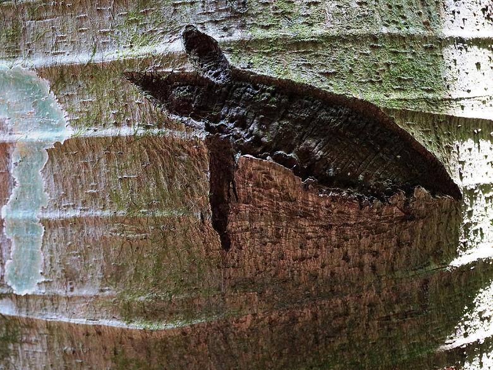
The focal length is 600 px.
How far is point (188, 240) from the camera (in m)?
0.303
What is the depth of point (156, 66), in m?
0.301
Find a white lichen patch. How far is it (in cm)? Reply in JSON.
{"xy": [27, 163], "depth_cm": 32.1}
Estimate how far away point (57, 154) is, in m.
0.316
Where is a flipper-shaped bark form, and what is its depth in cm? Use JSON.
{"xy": [295, 124], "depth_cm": 29.8}
